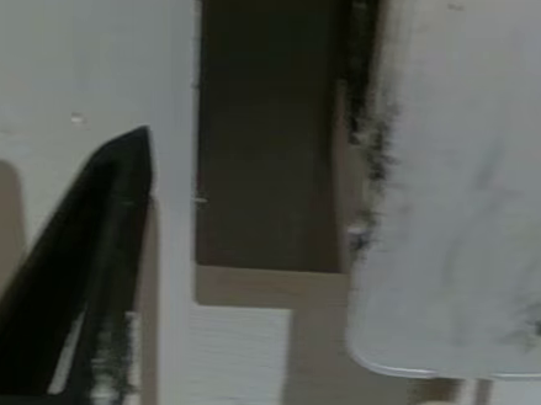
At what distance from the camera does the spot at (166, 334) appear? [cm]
16.4 cm
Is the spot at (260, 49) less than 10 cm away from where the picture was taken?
no
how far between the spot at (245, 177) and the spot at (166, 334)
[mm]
44 mm
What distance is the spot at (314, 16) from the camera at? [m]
0.122 m
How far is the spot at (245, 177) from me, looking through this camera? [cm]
13.9 cm
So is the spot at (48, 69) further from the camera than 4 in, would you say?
yes
